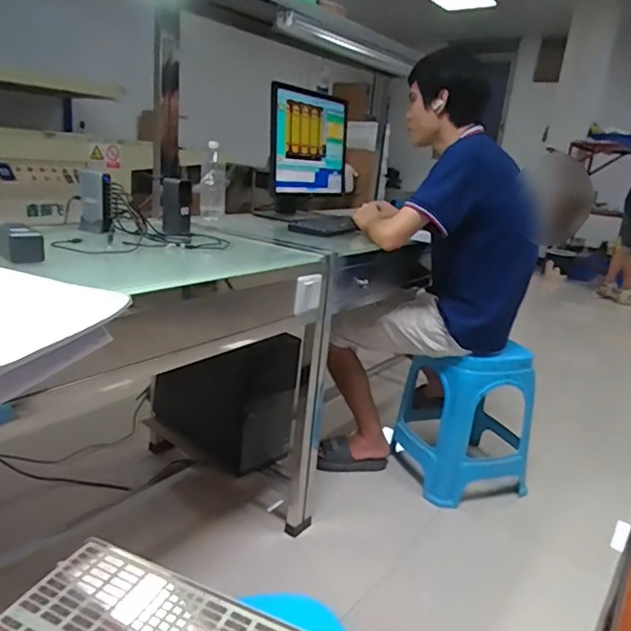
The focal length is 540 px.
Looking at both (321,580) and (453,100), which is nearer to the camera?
(321,580)

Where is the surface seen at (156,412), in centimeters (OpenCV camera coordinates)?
(-49.0, 29.8, 163.5)

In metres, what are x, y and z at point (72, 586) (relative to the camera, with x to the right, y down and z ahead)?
(-0.267, 0.298, 0.578)

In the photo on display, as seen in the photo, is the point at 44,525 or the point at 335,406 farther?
the point at 335,406

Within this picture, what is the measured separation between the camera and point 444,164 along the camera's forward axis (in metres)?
1.373

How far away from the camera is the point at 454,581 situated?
1.297 metres

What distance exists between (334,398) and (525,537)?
0.771 meters

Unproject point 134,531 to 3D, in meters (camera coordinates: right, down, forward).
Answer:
(-0.448, 0.536, 1.309)

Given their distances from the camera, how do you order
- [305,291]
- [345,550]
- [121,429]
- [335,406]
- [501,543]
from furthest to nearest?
[335,406] → [121,429] → [501,543] → [345,550] → [305,291]

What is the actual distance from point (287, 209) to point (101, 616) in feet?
4.870

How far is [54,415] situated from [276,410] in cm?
82.8

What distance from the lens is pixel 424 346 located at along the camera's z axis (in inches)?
62.00

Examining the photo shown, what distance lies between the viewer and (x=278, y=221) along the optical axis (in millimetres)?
1770

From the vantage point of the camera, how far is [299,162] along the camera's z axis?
1.743 meters

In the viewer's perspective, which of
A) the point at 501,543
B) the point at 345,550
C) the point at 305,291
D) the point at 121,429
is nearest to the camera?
the point at 305,291

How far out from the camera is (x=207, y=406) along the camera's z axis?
164.9 cm

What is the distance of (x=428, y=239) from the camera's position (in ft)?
5.152

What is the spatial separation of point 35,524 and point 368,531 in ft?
2.795

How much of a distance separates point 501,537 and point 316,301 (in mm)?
876

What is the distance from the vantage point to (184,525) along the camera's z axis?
4.482 feet

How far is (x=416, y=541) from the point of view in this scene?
1.372 m

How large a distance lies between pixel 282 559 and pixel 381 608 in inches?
10.10
